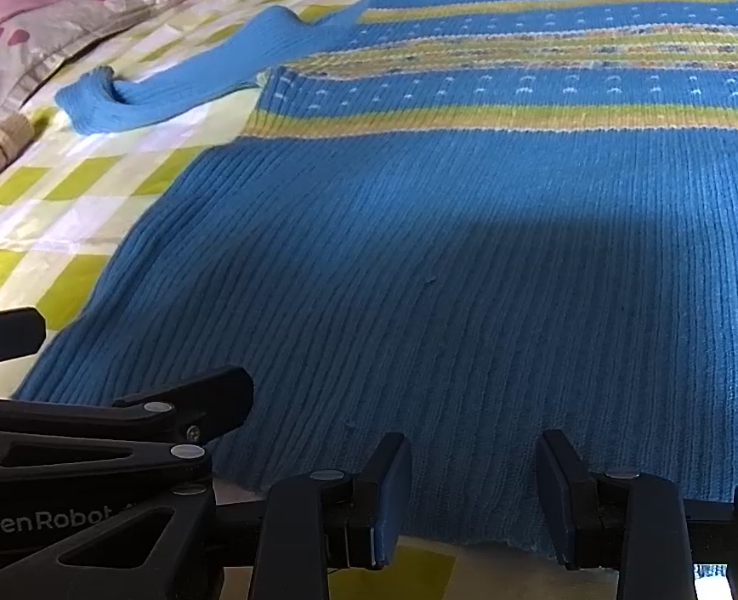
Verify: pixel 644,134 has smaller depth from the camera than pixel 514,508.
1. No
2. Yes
1.

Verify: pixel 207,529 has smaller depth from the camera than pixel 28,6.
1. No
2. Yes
2.

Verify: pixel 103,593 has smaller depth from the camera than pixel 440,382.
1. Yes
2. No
1.

